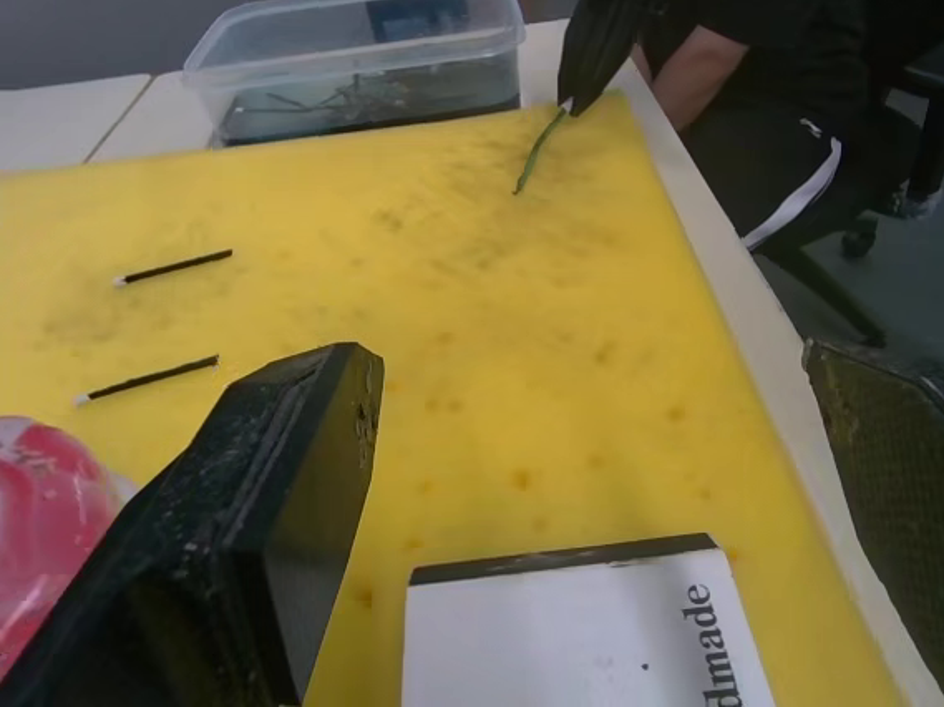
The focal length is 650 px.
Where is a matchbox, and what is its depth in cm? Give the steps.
Position in the image: (579, 623)
Opposite edges: (405, 619), (747, 619)
Size in pixels = 747 - 405 = 342 px
Physical size ~ 8.2 cm
Distance from the camera = focal length * physical size / size in pixels = 650 * 8.2 / 342 = 15.6 cm
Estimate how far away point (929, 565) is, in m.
0.070
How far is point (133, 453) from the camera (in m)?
0.214
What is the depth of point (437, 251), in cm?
28.9
